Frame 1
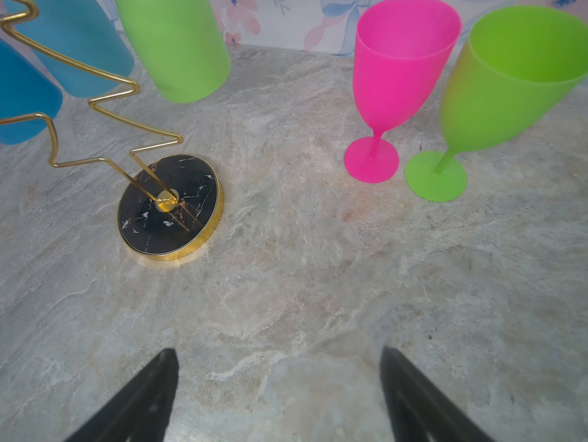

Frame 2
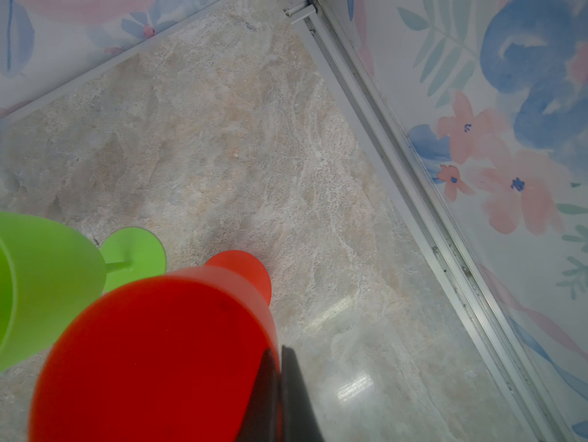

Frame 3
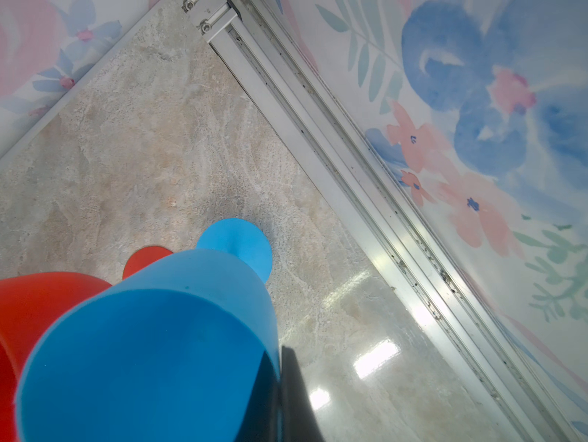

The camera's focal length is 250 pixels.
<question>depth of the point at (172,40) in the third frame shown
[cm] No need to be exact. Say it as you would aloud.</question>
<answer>twenty-five centimetres</answer>
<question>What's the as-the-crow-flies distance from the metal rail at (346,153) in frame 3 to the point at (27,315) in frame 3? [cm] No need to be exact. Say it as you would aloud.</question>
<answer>twenty-nine centimetres</answer>
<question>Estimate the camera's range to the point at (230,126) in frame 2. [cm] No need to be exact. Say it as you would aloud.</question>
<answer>twenty-eight centimetres</answer>
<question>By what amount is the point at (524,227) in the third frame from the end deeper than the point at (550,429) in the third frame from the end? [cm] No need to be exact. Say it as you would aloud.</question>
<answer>seven centimetres</answer>
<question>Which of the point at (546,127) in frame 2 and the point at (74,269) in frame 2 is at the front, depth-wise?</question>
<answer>the point at (74,269) in frame 2</answer>
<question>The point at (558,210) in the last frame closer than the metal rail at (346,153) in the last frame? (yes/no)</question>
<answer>yes</answer>
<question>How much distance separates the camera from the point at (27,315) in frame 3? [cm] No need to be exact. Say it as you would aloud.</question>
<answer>eleven centimetres</answer>
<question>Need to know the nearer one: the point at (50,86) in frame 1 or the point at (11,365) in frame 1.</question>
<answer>the point at (50,86) in frame 1</answer>
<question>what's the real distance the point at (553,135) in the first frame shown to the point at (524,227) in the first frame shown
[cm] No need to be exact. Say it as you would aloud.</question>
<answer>fourteen centimetres</answer>
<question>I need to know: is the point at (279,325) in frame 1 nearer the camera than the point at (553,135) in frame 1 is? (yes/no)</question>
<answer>yes</answer>
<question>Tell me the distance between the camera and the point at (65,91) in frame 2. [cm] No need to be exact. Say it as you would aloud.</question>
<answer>twenty-seven centimetres</answer>
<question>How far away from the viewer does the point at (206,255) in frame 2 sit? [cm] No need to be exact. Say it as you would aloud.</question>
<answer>twenty-seven centimetres</answer>
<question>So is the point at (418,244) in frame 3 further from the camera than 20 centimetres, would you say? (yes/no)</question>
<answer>yes</answer>
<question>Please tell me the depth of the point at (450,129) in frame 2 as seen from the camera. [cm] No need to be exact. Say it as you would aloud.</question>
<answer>twenty-eight centimetres</answer>
